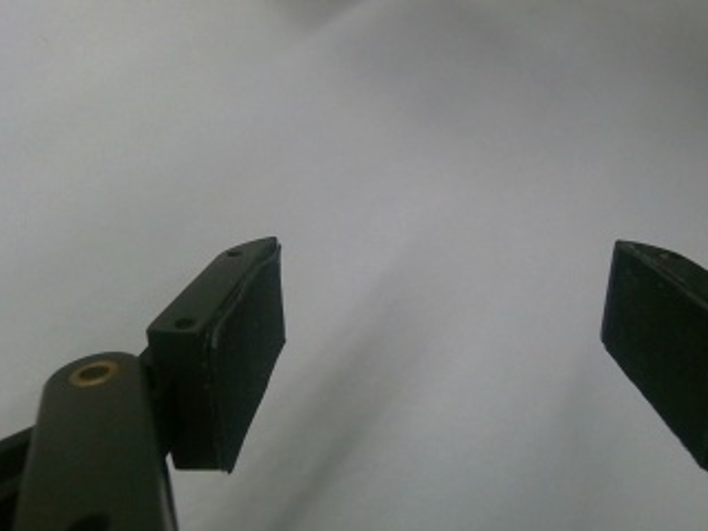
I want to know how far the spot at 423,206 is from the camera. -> 187 millimetres
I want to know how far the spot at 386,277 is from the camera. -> 171 millimetres
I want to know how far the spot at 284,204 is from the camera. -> 182 millimetres
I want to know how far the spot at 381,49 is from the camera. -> 227 millimetres
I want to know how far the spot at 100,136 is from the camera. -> 189 millimetres
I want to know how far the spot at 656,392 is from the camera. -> 82 millimetres
